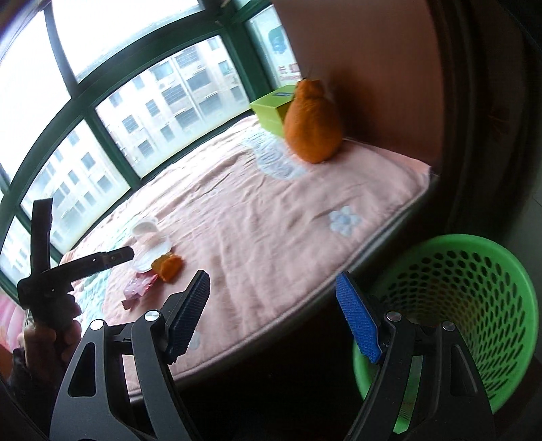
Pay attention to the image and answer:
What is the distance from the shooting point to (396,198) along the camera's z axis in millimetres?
236

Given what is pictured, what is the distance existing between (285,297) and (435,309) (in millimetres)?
344

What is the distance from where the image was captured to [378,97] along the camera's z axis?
0.251 meters

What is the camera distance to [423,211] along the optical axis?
0.240m

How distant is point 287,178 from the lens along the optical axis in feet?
1.191

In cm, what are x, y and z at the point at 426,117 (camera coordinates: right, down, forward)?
(20.7, -13.6, 19.9)

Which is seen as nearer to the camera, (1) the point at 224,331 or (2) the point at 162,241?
(1) the point at 224,331

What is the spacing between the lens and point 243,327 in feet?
0.652

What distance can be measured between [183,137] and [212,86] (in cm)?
24.3

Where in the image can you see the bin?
(474,305)

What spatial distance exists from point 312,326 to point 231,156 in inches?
17.12

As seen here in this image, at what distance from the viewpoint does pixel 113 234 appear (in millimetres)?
528

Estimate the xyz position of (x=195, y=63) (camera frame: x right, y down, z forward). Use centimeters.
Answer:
(-30.2, -60.9, 61.0)

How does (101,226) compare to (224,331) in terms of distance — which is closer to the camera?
(224,331)

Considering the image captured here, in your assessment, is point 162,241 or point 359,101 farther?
point 162,241

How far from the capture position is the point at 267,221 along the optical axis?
0.302 m

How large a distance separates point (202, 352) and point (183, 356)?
2.9cm

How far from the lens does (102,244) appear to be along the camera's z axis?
1.704ft
